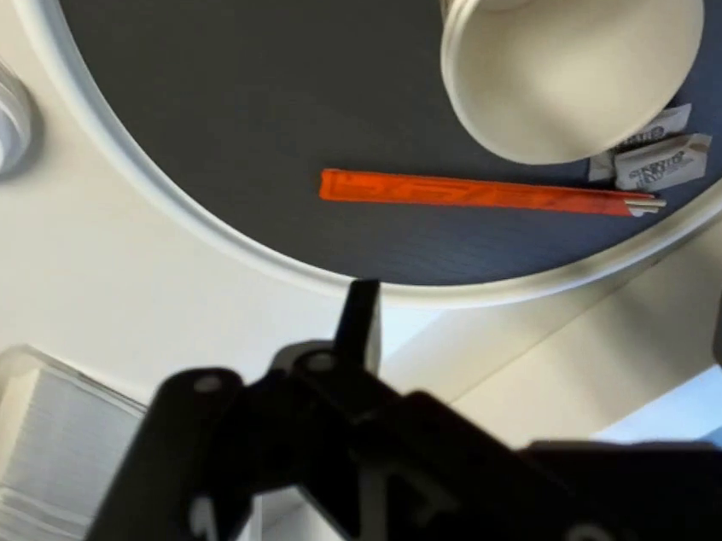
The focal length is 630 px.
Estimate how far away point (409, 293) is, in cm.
45.9
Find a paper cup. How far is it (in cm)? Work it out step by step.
Pixel: (590, 78)
Edge pixels: (441, 45), (698, 45)
Apparent size = 698 − 441 = 257 px
Physical size ≈ 9.0 cm
Depth = focal length × physical size ÷ apparent size = 630 × 9.0 ÷ 257 = 22.1 cm
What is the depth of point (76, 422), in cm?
48.6
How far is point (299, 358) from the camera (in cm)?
11.6
